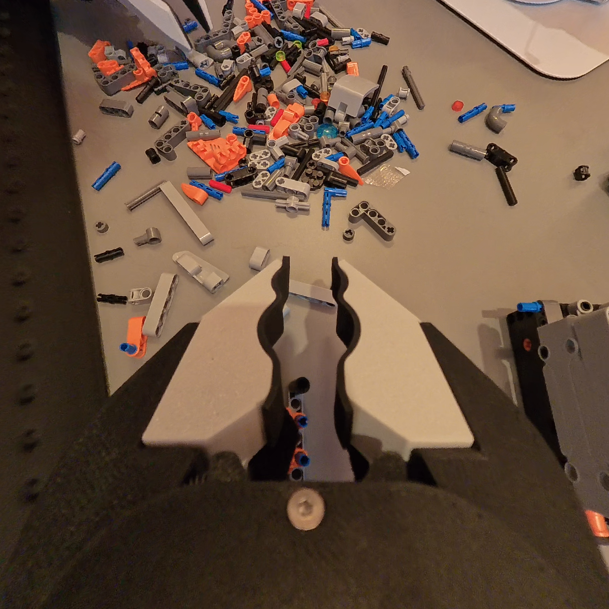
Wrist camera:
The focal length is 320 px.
### Which has the larger distance to the camera, the spot at pixel (112, 305) or the spot at pixel (401, 595)?
the spot at pixel (112, 305)

### In this picture, how far from the camera is the spot at pixel (320, 219)? A rough figure will do.
around 21 centimeters

### The spot at pixel (373, 67) farther than the spot at pixel (118, 340) by? A rough figure will do.
around 6 centimeters

### Estimate the distance between the camera and the spot at pixel (232, 4). A rough figure will do.
around 27 centimeters

